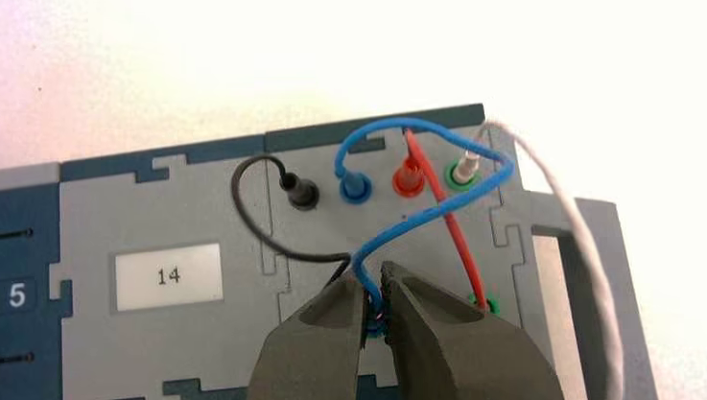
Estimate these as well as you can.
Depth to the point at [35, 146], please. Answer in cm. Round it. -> From the lens, the point at [35, 146] is about 29 centimeters away.
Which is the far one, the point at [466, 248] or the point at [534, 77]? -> Of the point at [466, 248] and the point at [534, 77], the more remote from the camera is the point at [534, 77].
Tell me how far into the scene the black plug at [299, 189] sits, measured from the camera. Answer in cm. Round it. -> Looking through the camera, the black plug at [299, 189] is about 16 centimeters away.
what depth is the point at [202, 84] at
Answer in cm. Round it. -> The camera sees the point at [202, 84] at a depth of 28 centimeters.
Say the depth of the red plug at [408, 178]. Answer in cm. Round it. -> Measured from the camera, the red plug at [408, 178] is 17 centimeters away.
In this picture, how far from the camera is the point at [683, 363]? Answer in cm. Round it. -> The point at [683, 363] is at a depth of 22 centimeters.
